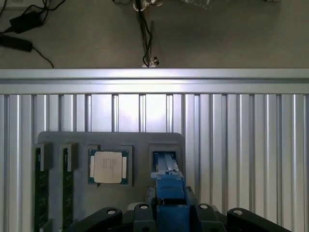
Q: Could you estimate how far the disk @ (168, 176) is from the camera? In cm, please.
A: 12.5
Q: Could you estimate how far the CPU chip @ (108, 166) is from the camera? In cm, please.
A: 25.2
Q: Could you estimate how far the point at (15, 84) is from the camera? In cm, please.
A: 27.6
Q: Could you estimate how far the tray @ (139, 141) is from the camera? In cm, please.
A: 26.6
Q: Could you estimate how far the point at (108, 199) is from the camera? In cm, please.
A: 26.6
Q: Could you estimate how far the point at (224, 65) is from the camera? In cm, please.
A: 111.2
